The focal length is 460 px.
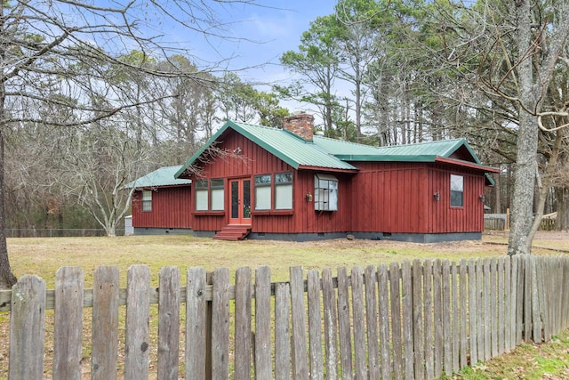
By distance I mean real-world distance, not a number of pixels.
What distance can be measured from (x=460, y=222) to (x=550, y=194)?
3333cm

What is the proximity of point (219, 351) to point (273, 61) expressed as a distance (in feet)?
9.47

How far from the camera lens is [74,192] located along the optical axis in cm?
2156

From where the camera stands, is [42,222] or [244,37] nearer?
[244,37]

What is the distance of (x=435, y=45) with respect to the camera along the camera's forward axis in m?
19.6

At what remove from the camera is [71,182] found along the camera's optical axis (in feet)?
69.3

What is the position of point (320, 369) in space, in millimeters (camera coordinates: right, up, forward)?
(245, -1221, 3098)

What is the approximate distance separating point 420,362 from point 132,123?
152 inches

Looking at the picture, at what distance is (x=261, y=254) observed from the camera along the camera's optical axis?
1144 centimetres

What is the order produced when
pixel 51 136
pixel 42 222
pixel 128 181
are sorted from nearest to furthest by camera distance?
pixel 51 136 → pixel 128 181 → pixel 42 222

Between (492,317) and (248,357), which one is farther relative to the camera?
(492,317)

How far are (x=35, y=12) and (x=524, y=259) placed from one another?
18.6 feet

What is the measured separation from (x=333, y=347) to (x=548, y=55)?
5706mm

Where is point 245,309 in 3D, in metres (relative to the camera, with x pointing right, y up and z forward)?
(-0.23, -0.71, 2.71)

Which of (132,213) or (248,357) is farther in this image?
(132,213)

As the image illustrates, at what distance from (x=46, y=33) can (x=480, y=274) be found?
4745 millimetres

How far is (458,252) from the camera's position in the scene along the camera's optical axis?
1263 centimetres

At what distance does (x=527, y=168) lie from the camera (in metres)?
7.83

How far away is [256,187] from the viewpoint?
16.7m

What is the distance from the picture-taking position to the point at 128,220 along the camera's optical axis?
89.2ft

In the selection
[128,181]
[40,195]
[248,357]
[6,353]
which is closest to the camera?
[248,357]

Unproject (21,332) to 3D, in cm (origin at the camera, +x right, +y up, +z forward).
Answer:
(-117, -64, 204)

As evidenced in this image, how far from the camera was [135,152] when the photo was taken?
18328 mm
